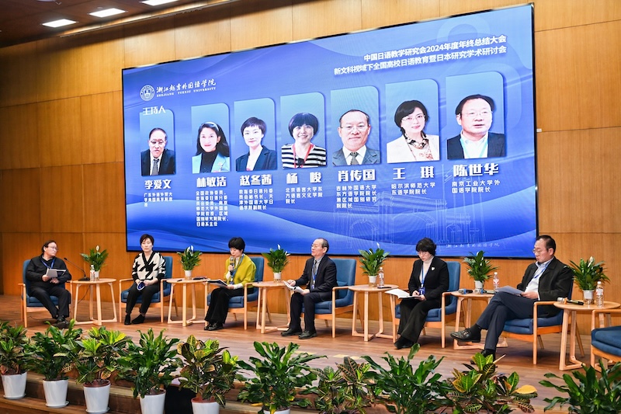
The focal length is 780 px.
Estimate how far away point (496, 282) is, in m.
8.291
